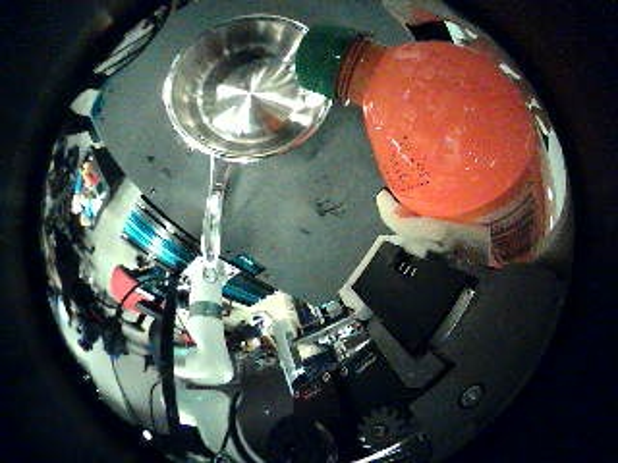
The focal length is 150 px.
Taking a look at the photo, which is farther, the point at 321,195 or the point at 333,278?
the point at 333,278

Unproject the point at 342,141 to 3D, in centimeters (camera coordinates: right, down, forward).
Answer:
(6.7, -16.5, 25.6)

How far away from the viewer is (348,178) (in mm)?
305

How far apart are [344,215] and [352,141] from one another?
0.169 metres

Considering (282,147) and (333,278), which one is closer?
(282,147)

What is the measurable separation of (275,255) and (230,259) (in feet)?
0.347

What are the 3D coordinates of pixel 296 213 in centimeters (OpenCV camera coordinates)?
(-2.3, -3.1, 31.1)

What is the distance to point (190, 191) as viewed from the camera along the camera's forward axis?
0.693ft

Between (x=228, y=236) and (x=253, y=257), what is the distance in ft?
0.269

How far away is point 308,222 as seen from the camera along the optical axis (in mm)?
334

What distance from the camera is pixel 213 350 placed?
0.245 meters

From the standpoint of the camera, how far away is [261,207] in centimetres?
27.8

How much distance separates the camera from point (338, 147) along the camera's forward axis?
0.261m

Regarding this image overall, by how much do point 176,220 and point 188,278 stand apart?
28.8 centimetres

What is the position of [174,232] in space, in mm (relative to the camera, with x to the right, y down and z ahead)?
(-354, 12, 313)

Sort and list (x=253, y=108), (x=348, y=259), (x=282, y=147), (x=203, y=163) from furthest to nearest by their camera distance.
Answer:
(x=348, y=259) > (x=203, y=163) > (x=253, y=108) > (x=282, y=147)

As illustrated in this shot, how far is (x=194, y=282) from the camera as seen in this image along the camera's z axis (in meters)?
0.346

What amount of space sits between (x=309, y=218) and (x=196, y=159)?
24.8cm

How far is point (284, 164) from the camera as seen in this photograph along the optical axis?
0.817 ft

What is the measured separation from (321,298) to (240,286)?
0.326 meters

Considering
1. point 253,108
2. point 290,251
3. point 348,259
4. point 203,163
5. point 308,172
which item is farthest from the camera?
point 348,259

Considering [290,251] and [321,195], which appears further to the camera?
[290,251]

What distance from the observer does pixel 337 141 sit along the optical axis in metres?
0.253
